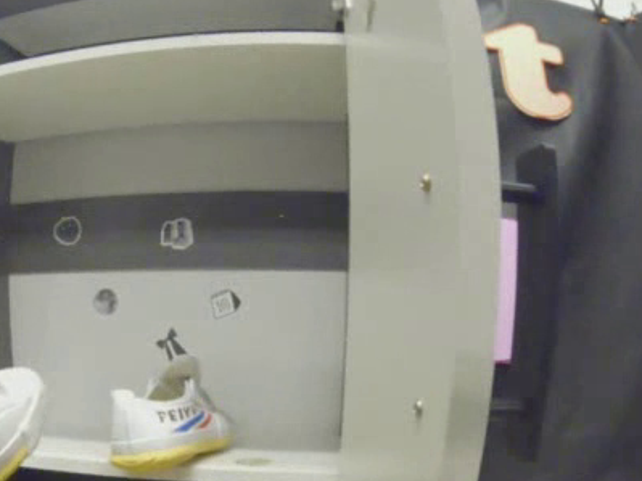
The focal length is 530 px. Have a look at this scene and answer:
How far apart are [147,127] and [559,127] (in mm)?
796

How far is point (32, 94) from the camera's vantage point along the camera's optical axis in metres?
0.500

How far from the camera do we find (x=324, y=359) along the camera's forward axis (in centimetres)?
66.4

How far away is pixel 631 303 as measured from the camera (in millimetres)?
926

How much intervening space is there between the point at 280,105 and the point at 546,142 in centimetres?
62.0

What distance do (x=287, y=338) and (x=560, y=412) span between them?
631 mm

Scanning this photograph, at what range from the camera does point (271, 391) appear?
656 mm

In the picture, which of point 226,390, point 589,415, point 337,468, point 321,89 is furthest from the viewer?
point 589,415

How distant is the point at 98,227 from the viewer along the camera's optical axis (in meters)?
0.672

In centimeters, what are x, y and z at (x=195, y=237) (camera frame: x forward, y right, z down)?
(67.7, -16.5, -0.8)

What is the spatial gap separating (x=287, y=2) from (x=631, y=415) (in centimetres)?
104.9

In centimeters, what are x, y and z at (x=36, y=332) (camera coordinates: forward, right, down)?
(64.8, -40.7, 13.1)

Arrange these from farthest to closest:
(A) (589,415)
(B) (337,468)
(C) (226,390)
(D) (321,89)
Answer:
1. (A) (589,415)
2. (C) (226,390)
3. (D) (321,89)
4. (B) (337,468)

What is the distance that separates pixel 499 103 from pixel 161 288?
0.788 metres

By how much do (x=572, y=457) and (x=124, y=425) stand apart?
93.6 cm

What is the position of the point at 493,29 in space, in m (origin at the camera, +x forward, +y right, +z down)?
(1.027, 0.389, -0.560)

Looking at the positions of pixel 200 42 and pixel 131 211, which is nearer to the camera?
pixel 200 42

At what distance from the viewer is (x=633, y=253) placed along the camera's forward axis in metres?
0.939

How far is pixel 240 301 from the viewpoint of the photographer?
0.669m

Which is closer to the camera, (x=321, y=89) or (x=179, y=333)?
(x=321, y=89)

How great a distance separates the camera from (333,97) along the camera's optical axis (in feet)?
1.972

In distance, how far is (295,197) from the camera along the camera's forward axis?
2.254 feet
